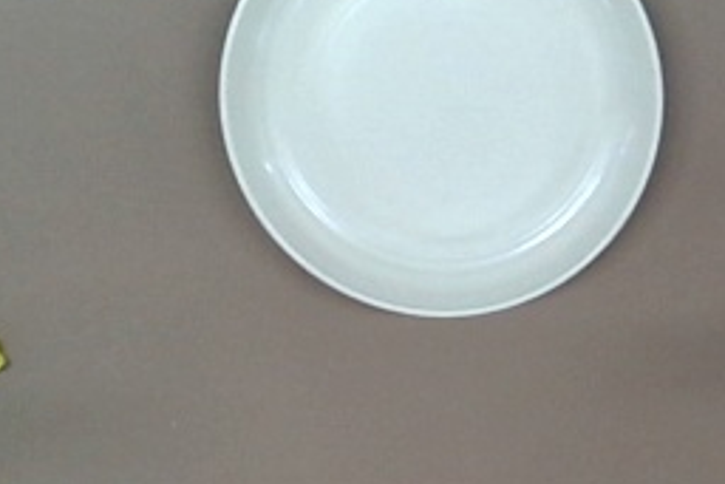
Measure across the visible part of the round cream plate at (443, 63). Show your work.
True size: about 19.7 cm
Edge pixels: (222, 96), (661, 96)
Apparent size = 661 - 222 = 439 px
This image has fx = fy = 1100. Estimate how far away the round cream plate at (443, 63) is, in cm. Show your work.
Depth = focal length * true size / apparent size = 1100 * 19.7 / 439 = 49.4 cm
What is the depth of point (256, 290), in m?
0.541
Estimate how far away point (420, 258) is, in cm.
53.1
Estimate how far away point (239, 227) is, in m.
0.531
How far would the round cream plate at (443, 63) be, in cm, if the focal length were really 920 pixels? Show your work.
Depth = focal length * true size / apparent size = 920 * 19.7 / 439 = 41.3 cm
